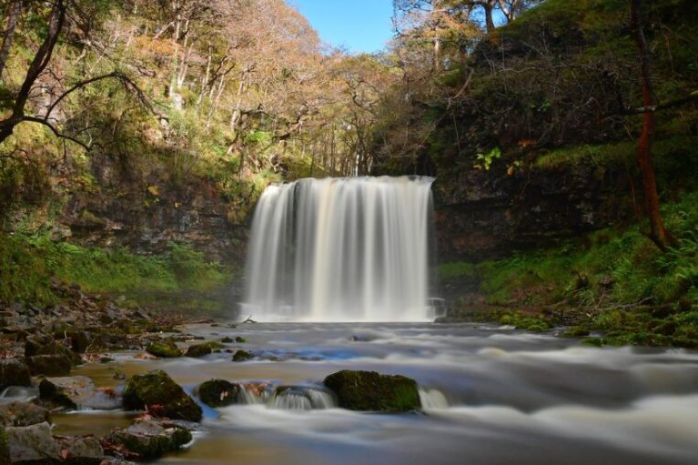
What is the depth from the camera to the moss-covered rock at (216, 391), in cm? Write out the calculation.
Opposite edges: (197, 395), (240, 389)
Real size across the view ≈ 41.9 cm
Size in the image = sqrt((240 - 197)^2 + (395 - 389)^2) = 43 px
Focal length ≈ 510 px
Depth = focal length * real size / size in the image = 510 * 41.9 / 43 = 497.0 cm
